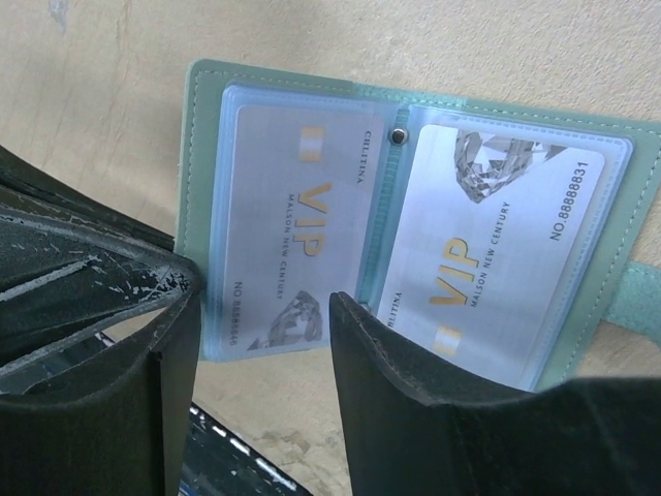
Input: How far forward of the tool tip is the card holder seen at (632, 145), along the tool axis?
Output: 2.3 cm.
Input: How far forward of the tool tip is the thin credit card seen at (294, 217), along the tool axis?
Output: 2.1 cm.
Input: Side offset from my fingertips to the thin credit card seen at (294, 217)?
Output: Right 1.0 cm.
